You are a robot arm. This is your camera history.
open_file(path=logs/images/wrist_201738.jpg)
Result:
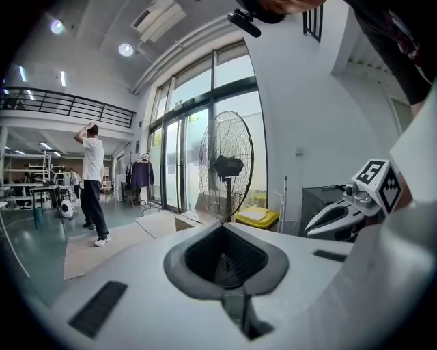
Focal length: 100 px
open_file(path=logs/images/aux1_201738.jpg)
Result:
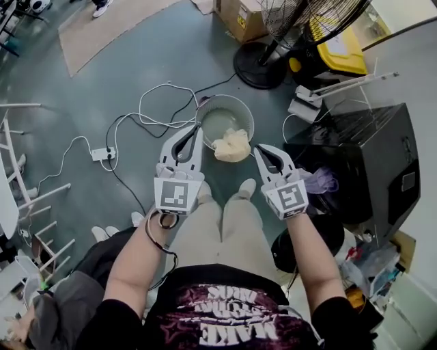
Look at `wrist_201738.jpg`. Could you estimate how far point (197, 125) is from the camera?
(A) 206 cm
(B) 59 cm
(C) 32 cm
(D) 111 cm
(A)
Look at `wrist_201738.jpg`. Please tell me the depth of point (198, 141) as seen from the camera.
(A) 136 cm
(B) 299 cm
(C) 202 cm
(C)
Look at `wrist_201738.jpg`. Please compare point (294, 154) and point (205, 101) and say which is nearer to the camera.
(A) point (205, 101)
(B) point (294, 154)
(B)
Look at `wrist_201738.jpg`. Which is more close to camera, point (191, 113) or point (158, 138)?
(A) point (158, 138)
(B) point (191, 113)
(B)
